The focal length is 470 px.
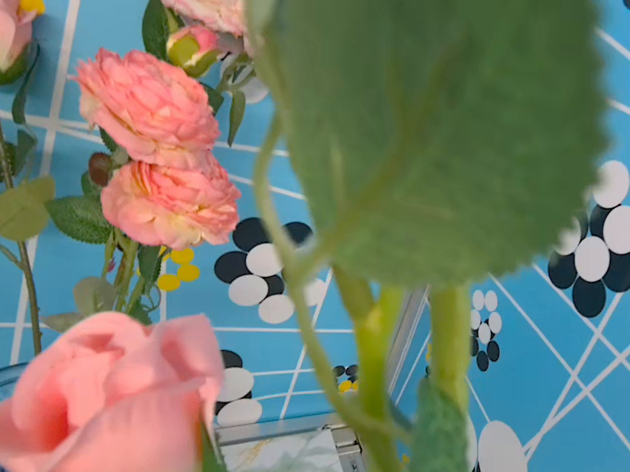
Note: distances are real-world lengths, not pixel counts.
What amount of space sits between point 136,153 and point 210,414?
0.19 m

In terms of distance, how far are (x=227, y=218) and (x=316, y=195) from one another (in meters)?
0.25

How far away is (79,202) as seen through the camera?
0.35m

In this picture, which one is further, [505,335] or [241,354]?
[241,354]

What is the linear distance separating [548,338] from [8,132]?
18.35 inches

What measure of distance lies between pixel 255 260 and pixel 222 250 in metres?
0.04

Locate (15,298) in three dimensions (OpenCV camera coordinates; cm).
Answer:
(-26.8, 5.8, 51.4)

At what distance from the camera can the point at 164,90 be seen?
0.30m

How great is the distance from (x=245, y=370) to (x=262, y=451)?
10.2 centimetres

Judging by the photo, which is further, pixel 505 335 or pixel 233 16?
pixel 505 335

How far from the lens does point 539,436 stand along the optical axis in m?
0.39

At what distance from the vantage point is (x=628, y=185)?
31.6 centimetres

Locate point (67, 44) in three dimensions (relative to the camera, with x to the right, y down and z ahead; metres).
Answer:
(-0.175, -0.131, 0.415)

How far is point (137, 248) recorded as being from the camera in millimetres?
349

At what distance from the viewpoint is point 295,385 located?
2.201 feet

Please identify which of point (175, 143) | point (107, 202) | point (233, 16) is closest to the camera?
point (175, 143)

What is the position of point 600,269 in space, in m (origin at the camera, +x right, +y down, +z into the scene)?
(0.230, 0.024, 0.337)

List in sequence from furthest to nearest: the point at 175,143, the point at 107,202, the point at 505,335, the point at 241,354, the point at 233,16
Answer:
the point at 241,354 → the point at 505,335 → the point at 233,16 → the point at 107,202 → the point at 175,143

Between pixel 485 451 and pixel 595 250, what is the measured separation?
24.5 cm

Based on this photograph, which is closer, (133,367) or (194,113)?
(133,367)

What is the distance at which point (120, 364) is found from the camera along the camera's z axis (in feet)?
0.43

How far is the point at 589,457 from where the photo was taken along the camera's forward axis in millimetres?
334

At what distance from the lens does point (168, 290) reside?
1.799 feet
